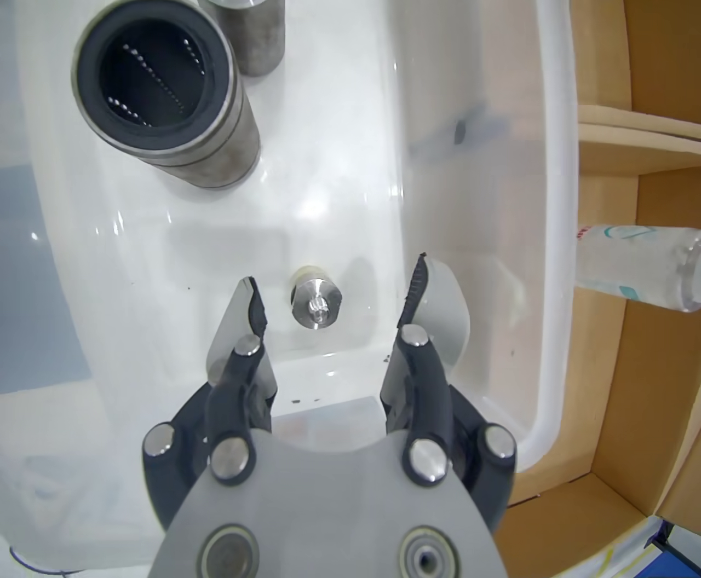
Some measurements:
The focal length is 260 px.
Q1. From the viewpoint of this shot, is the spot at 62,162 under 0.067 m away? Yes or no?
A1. no

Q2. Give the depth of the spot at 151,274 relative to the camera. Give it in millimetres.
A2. 151 mm

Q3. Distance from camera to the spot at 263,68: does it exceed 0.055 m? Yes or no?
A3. yes

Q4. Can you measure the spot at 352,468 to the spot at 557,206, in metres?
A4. 0.095 m

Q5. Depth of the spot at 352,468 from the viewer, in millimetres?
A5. 56 mm

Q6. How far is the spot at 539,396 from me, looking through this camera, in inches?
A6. 3.7 in

